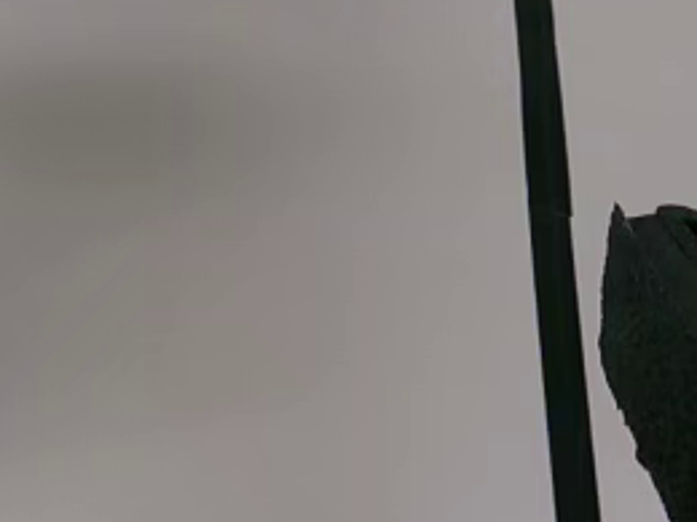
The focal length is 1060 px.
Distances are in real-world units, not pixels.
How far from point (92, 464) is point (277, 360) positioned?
8.4cm

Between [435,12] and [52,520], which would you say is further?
[435,12]

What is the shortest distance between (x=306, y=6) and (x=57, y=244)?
16.4 cm

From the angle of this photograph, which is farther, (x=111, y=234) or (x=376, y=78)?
(x=376, y=78)

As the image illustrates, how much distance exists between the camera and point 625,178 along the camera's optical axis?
476mm

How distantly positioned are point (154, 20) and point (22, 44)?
0.207 feet

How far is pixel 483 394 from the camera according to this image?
0.44 m

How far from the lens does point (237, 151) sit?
0.47 meters

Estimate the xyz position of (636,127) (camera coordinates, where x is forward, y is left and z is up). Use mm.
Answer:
(485, -132, 62)

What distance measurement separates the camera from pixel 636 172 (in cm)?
47.7

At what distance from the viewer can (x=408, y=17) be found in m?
0.50

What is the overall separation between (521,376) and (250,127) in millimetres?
163

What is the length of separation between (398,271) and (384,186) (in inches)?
1.60

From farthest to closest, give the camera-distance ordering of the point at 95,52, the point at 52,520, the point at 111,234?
the point at 95,52, the point at 111,234, the point at 52,520

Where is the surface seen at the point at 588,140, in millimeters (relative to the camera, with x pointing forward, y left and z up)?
(482, -109, 56)

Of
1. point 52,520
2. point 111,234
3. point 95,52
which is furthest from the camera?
point 95,52

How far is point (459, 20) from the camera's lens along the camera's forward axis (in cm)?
50.3

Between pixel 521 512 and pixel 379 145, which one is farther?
pixel 379 145

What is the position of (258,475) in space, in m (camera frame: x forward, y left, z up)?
(0.424, 0.036, -0.084)

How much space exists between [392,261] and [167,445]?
122mm

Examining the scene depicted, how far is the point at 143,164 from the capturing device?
0.47 m

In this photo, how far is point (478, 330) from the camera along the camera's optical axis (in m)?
0.45

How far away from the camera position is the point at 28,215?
18.09 inches
